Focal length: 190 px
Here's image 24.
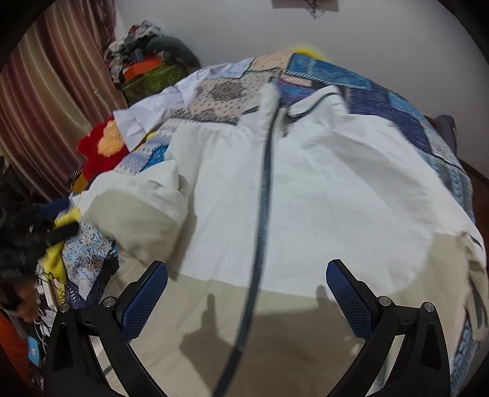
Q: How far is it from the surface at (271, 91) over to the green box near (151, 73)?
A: 1.394 meters
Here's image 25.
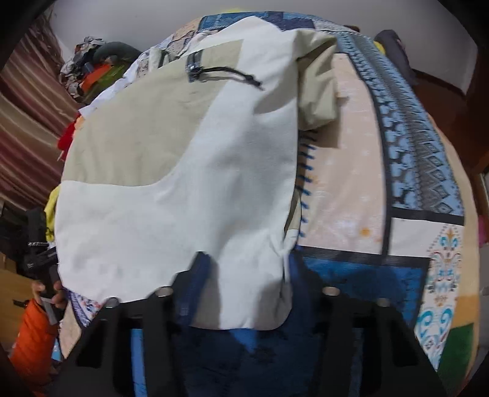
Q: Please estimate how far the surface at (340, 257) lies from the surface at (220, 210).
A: 0.083 meters
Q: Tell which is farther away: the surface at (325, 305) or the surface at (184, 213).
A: the surface at (184, 213)
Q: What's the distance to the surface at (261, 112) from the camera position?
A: 0.109 meters
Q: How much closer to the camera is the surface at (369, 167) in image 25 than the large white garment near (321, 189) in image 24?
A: 0.085 meters
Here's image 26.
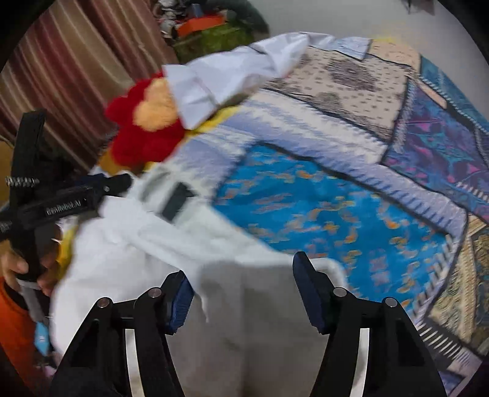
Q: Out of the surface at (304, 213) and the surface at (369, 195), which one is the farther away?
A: the surface at (304, 213)
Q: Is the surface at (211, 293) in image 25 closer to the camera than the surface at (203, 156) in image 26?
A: yes
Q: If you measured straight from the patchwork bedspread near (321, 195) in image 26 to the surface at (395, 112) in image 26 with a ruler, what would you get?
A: 0.226 meters
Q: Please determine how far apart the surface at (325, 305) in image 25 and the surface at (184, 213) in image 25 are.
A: 0.099 meters
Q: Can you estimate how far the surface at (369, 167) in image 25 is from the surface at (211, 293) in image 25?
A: 0.140 meters
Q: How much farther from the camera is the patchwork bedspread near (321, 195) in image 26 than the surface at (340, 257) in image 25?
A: 0.068 meters
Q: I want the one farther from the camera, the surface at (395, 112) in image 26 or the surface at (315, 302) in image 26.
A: the surface at (395, 112) in image 26
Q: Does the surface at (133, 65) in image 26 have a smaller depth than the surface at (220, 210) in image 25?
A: no
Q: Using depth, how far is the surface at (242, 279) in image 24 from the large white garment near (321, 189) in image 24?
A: 0.132 meters
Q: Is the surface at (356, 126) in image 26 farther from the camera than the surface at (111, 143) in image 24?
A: no
